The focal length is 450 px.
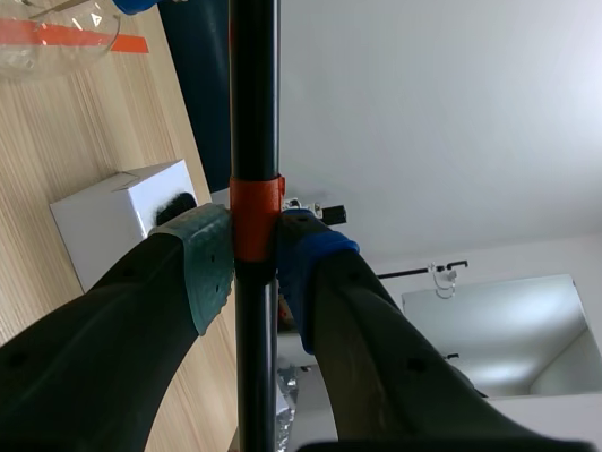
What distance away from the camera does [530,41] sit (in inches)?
55.09

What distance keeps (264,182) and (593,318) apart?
289.0cm

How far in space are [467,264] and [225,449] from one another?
90.69 inches

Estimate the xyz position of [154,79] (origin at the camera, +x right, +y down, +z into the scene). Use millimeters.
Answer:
(-187, -187, 556)

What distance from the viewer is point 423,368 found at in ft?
0.212

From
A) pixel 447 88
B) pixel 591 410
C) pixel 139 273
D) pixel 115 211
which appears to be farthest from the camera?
pixel 591 410

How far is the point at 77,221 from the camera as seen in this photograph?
360 mm

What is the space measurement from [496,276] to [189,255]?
2771 mm

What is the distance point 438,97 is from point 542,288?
154.3 cm

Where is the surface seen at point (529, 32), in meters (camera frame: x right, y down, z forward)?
(0.721, -0.612, 1.372)

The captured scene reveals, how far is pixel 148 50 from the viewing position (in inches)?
21.72

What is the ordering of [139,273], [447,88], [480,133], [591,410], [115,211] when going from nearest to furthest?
1. [139,273]
2. [115,211]
3. [447,88]
4. [480,133]
5. [591,410]

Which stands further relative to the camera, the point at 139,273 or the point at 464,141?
the point at 464,141

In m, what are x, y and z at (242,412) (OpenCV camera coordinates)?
(-0.017, 0.055, 0.132)

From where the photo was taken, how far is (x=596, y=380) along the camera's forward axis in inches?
102.45

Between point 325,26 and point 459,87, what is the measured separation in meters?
0.544

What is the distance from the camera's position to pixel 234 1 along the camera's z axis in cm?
9.4

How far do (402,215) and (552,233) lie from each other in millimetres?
877

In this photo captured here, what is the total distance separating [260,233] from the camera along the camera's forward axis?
0.370ft

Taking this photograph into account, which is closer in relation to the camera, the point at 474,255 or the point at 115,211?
the point at 115,211

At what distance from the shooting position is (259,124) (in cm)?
10.3

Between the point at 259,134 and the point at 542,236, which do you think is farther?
the point at 542,236

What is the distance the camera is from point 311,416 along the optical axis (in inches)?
94.20
